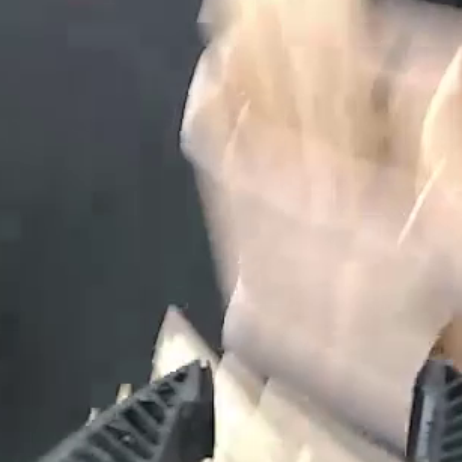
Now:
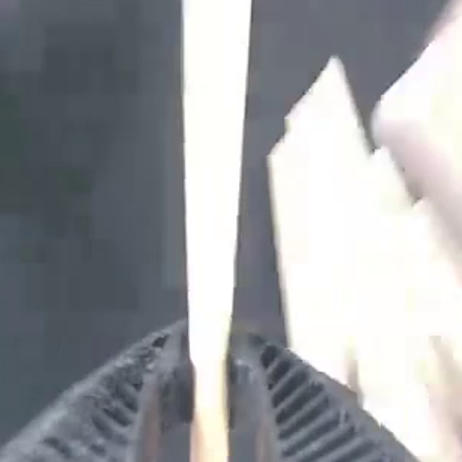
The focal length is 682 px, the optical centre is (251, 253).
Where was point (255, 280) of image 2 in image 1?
hidden
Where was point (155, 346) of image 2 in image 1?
on the gripper
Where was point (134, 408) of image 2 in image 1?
on the gripper
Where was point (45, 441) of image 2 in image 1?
on the gripper
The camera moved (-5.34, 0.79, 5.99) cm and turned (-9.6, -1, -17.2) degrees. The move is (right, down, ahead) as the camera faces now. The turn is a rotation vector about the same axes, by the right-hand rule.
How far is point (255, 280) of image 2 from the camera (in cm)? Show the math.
Match in image 1: hidden, so can't triangulate
Estimated depth ≈ 24.3 cm
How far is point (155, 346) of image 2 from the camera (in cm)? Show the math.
Match in image 1: it moves with the camera, so can't triangulate
Estimated depth ≈ 12.5 cm
